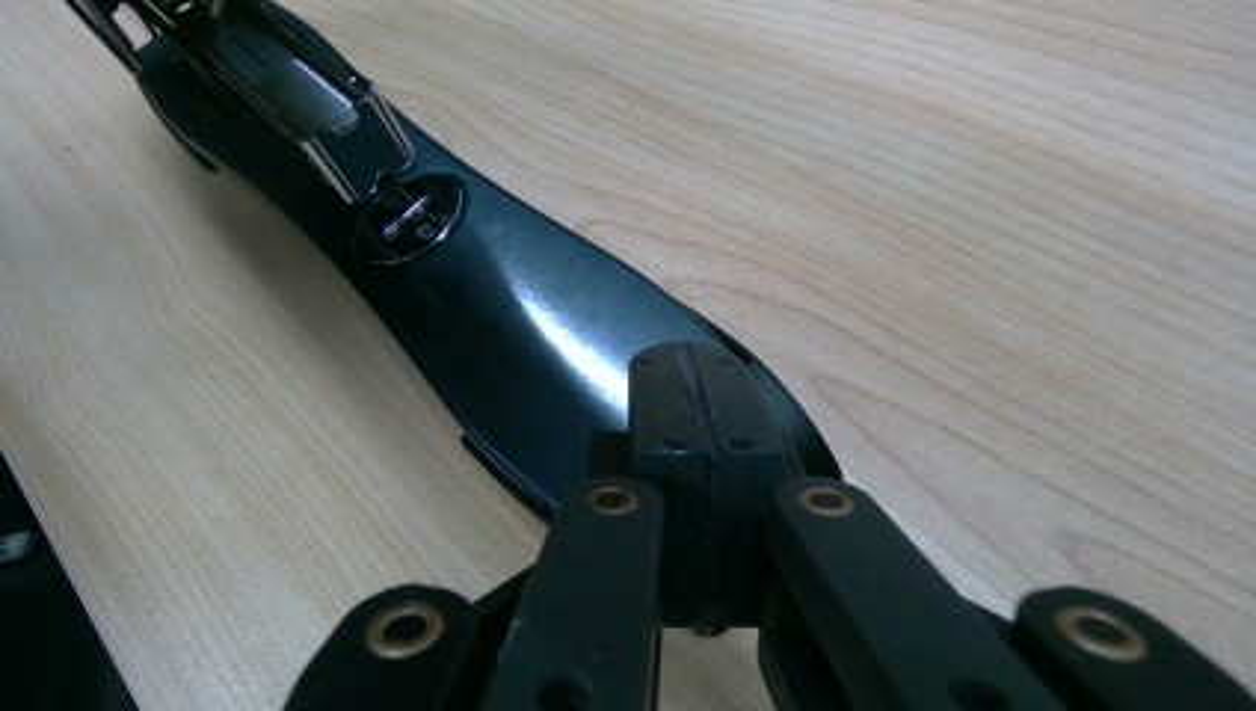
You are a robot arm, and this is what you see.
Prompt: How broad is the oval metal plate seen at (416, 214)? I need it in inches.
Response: roughly 0.6 in

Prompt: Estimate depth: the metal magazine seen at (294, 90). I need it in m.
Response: roughly 0.129 m

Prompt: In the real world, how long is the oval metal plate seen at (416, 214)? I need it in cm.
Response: roughly 2.7 cm

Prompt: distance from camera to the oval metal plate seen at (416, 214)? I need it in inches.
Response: roughly 5.8 in

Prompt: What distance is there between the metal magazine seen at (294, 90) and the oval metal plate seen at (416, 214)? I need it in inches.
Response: roughly 1.3 in

